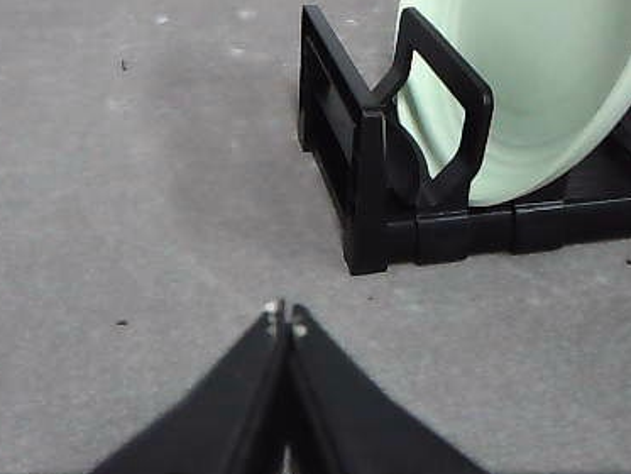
Can you tell how far the surface at [405, 90] is from the camera?
[A] 3.4 inches
[B] 9.5 inches
[C] 5.7 inches
[D] 15.8 inches
[D]

Can you tell how far the surface at [144, 402] is from the camera?
[A] 10.6 inches
[B] 3.1 inches
[C] 19.6 inches
[D] 5.8 inches
[A]

Can you tell how far the surface at [102, 180] is from the camera?
[A] 2.6 inches
[B] 15.0 inches
[C] 8.4 inches
[D] 4.7 inches
[B]

Can you tell how far the surface at [552, 68] is from the camera?
[A] 6.0 inches
[B] 12.8 inches
[B]

Can you tell how far the surface at [592, 275] is from the camera?
[A] 20.1 inches
[B] 13.1 inches
[B]

Can you tell how far the surface at [498, 442] is from the camera?
[A] 45.5 inches
[B] 95.6 inches
[C] 21.7 inches
[D] 10.3 inches
[D]

I'm wondering how far the surface at [498, 442] is from the surface at [592, 275].
[A] 8.7 inches
[B] 39.4 inches
[C] 18.5 inches
[D] 4.1 inches
[D]

